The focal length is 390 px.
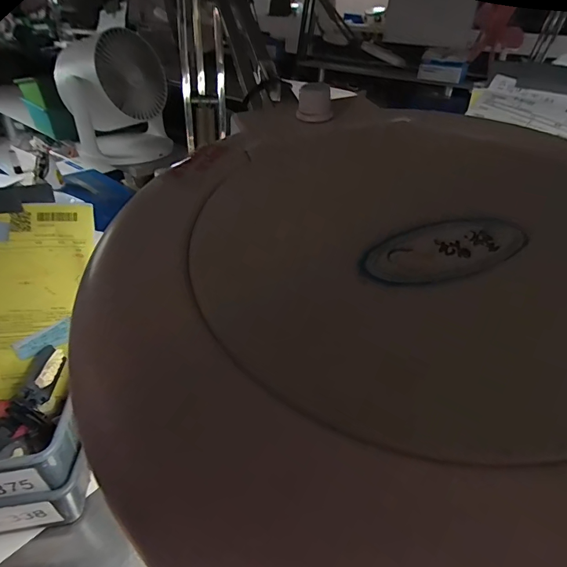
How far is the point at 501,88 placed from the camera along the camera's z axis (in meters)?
0.439

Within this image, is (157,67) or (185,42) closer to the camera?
(185,42)

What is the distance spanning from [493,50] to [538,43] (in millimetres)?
159

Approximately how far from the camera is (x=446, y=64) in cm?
178.3

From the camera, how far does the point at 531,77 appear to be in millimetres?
418

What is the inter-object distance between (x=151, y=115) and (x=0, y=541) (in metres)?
0.689

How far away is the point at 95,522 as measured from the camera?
0.350 m

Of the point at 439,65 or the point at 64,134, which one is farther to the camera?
the point at 439,65

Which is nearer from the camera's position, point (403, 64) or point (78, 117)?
point (78, 117)

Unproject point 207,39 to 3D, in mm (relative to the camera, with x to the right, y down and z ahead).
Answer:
(-110, -353, 570)

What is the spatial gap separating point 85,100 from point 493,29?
5.416 feet

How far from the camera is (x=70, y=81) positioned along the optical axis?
69.5 cm

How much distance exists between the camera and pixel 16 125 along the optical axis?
1.326 m

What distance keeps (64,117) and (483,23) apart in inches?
65.46

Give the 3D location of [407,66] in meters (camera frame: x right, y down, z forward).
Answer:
(0.583, -1.021, 1.858)

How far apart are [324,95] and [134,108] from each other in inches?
25.67

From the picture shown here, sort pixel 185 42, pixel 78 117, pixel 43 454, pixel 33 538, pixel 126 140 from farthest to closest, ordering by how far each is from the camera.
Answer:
pixel 126 140 > pixel 78 117 > pixel 185 42 > pixel 33 538 > pixel 43 454

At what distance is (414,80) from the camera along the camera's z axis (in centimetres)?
189.4

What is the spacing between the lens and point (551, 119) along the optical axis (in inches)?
15.78

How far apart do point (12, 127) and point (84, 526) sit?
1.403 meters

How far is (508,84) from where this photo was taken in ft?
1.432

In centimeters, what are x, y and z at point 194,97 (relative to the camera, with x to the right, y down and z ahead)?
(-12.7, -26.5, 56.3)

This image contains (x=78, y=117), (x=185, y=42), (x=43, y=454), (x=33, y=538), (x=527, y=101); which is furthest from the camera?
(x=78, y=117)
